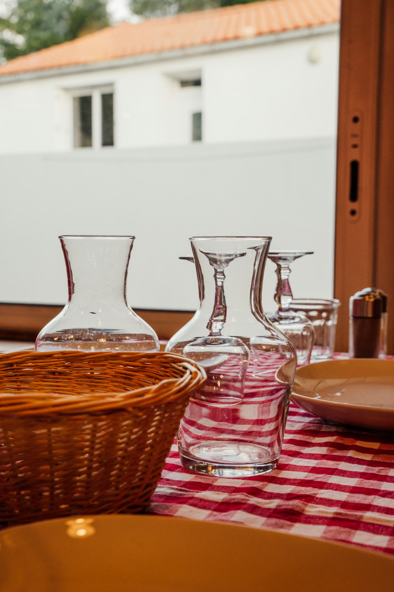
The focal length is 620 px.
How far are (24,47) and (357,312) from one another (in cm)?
188

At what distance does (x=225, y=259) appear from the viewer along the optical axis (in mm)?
693

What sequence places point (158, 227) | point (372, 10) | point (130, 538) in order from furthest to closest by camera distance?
point (158, 227) → point (372, 10) → point (130, 538)

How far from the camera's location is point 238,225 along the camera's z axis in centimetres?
230

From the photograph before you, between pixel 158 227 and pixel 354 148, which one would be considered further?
pixel 158 227

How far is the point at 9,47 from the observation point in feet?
8.31

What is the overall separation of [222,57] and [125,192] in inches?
24.1

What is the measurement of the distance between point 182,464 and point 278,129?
175 centimetres

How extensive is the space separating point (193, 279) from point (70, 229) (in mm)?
556

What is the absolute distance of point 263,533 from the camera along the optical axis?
444 mm

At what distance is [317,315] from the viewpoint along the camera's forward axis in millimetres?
1471

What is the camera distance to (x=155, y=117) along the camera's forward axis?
2340 mm

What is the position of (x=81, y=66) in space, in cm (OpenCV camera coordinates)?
(-45, -89, 239)

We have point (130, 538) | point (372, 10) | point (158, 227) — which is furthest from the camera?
point (158, 227)

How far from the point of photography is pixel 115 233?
244 cm

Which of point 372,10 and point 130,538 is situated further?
point 372,10

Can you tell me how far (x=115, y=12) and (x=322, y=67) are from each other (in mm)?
842

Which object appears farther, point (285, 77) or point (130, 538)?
point (285, 77)

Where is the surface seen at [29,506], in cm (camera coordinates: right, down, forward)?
(-14, 17, 50)

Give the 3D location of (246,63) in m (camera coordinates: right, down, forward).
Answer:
(0.18, -0.84, 2.23)

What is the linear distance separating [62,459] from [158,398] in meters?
0.09

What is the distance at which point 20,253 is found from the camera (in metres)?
2.62

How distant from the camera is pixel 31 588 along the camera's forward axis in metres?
0.41
